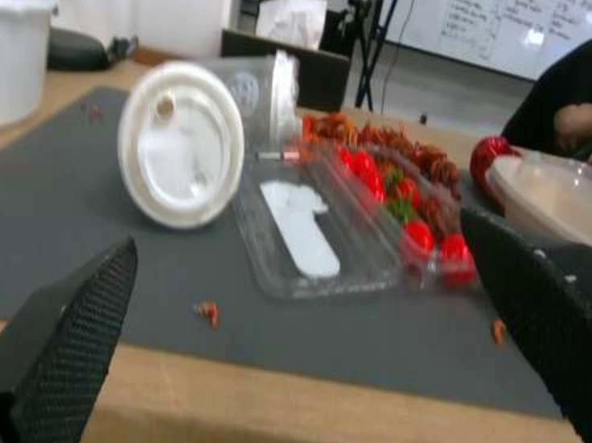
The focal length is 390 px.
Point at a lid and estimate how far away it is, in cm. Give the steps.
Position in the image: (180, 142)
Edges: (118, 145), (243, 145)
Apparent size = 243 - 118 = 125 px
Actual size ≈ 8.7 cm
Depth = focal length · actual size / apparent size = 390 · 8.7 / 125 = 27.1 cm
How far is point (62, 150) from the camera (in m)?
0.36
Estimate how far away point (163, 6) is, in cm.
69.9
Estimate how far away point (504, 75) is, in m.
2.53
